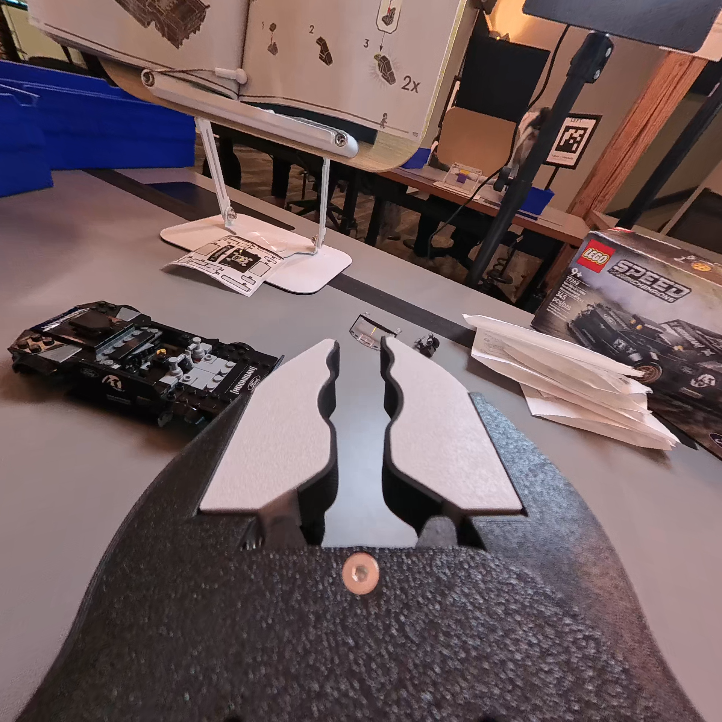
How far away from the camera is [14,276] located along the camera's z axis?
0.271 meters

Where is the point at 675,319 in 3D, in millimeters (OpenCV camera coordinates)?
(327, -43, 315)

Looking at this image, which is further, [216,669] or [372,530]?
[372,530]

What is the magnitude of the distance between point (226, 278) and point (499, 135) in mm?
1517

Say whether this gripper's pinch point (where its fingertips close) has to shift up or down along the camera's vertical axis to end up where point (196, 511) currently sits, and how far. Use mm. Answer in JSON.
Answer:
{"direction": "down", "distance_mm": 39}

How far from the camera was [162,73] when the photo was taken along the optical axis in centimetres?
27.9

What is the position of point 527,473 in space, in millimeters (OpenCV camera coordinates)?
(38, 26, 70)

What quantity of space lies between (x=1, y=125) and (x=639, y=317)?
753 mm

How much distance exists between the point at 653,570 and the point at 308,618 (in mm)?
279

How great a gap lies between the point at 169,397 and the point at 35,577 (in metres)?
0.094

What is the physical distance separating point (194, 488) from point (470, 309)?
444 mm

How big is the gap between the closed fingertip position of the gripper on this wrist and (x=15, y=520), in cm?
18.5

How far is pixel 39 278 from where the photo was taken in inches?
10.89

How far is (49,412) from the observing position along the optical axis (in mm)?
188

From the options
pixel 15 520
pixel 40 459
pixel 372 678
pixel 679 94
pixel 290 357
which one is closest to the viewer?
pixel 372 678

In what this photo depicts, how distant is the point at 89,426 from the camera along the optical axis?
18.7 centimetres

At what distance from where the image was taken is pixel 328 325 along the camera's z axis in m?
0.331

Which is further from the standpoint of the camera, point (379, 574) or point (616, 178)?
point (616, 178)

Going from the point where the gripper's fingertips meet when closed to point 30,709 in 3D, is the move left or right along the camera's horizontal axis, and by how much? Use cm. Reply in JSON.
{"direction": "left", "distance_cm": 4.4}

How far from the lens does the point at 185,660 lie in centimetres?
4.1

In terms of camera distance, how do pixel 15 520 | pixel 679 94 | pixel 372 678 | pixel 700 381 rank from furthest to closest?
pixel 679 94 > pixel 700 381 > pixel 15 520 > pixel 372 678

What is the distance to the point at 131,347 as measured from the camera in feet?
0.678

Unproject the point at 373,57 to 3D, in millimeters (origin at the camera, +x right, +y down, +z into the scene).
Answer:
(10, -248, 248)

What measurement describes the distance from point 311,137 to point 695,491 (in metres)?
0.482

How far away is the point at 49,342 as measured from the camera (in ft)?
0.633

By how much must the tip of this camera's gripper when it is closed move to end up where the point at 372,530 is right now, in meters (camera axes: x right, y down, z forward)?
(0.007, 0.109, 0.036)

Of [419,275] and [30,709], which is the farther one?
[419,275]
